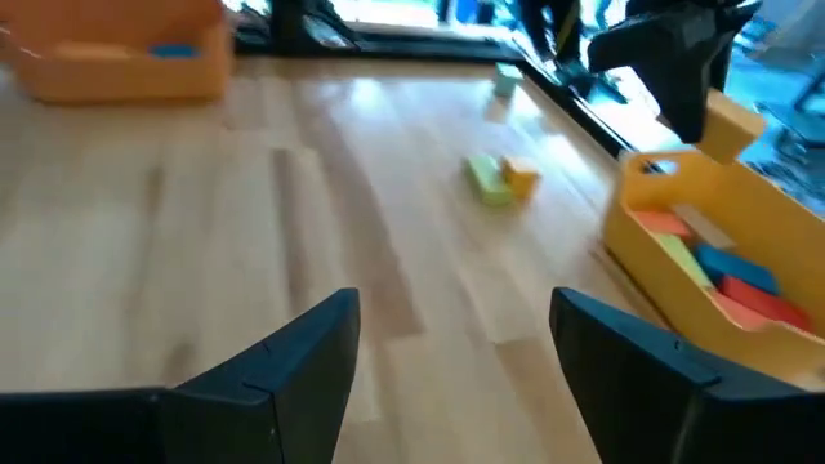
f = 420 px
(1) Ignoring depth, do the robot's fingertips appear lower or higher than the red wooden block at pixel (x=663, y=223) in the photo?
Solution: lower
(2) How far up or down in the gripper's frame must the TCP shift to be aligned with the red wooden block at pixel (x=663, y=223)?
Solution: down 6.9 cm
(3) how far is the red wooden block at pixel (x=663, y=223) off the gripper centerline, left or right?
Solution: right 20.9 cm
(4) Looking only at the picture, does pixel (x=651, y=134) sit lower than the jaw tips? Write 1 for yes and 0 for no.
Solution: 0
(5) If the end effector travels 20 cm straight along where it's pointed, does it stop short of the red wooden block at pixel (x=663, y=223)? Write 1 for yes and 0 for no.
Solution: 1
